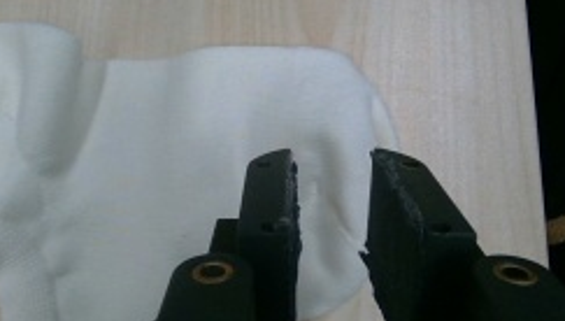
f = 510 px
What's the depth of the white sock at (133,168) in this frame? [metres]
roughly 0.151 metres
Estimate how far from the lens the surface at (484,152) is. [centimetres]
roughly 15.5 centimetres
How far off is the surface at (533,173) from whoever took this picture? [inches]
roughly 6.1 inches
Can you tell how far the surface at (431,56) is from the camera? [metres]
roughly 0.161 metres
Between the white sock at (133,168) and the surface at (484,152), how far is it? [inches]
roughly 4.2 inches
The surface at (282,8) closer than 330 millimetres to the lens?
yes
